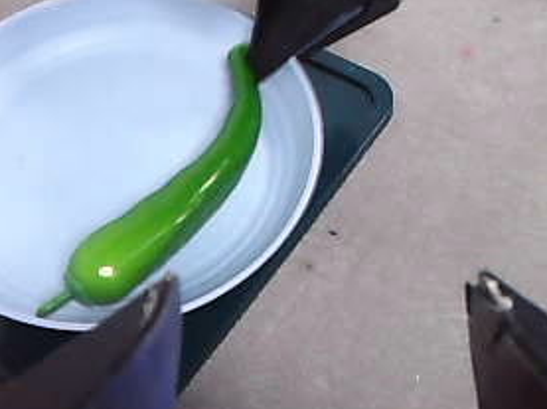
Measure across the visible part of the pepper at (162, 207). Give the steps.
Actual size: about 14.7 cm
Edges: (88, 304), (257, 87)
Size in pixels = sqrt((257 - 88)^2 + (304 - 87)^2) = 275 px
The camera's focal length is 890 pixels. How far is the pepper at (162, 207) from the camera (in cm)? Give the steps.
Distance from the camera = focal length * actual size / size in pixels = 890 * 14.7 / 275 = 47.6 cm
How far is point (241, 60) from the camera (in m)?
0.502
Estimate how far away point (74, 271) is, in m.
0.430
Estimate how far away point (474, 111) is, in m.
0.554
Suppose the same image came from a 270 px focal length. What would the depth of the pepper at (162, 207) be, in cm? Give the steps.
Distance from the camera = focal length * actual size / size in pixels = 270 * 14.7 / 275 = 14.4 cm
